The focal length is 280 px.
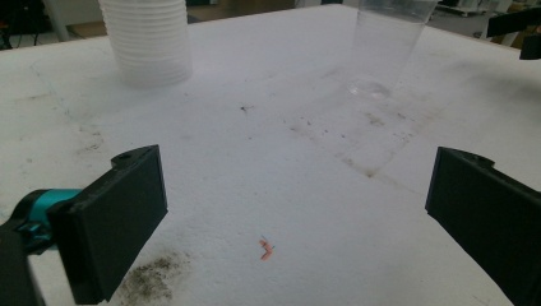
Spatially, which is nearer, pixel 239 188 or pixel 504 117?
pixel 239 188

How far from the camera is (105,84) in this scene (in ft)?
0.852

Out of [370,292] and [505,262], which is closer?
[505,262]

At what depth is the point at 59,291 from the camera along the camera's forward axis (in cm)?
11.5

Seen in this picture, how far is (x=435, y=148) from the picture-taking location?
224mm

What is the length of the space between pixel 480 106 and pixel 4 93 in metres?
0.455

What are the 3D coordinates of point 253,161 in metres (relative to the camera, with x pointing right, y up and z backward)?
(-0.012, -0.006, -0.193)

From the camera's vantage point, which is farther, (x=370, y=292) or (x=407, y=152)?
(x=407, y=152)

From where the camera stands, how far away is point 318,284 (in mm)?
129

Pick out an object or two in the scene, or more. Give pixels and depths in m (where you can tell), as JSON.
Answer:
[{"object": "single clear cup", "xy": [388, 43]}, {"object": "small pink scrap", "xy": [267, 250], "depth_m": 0.141}]

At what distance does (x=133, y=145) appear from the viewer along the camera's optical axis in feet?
0.640

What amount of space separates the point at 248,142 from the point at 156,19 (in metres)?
0.131

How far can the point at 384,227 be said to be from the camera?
15.8 cm

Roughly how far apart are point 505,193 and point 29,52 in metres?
0.416

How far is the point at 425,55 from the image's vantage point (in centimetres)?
41.5

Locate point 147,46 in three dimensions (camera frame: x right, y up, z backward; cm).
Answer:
(-10.7, 9.2, -23.8)

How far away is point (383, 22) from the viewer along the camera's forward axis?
240 millimetres

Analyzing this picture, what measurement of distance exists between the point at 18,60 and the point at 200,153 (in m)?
0.248
